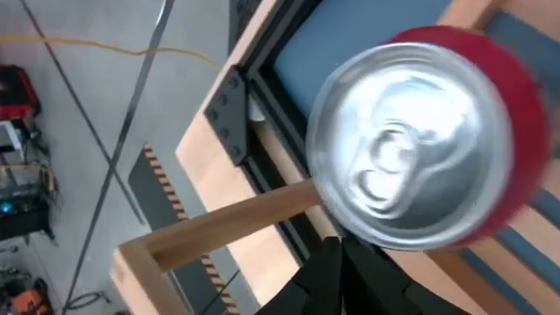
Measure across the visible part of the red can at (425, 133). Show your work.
Physical span ≈ 5.7 cm
Edges: (382, 45), (477, 239)
Span in pixels = √((477 − 382)² + (239 − 45)²) = 216 px
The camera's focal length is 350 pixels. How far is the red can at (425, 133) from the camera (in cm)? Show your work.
Distance = focal length × physical span / span in pixels = 350 × 5.7 / 216 = 9.2 cm
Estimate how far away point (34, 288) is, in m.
3.791
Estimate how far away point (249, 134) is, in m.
0.309
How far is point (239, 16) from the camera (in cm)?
29.6
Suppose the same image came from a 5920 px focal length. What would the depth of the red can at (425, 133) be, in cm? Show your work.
Distance = focal length × physical span / span in pixels = 5920 × 5.7 / 216 = 156.2 cm
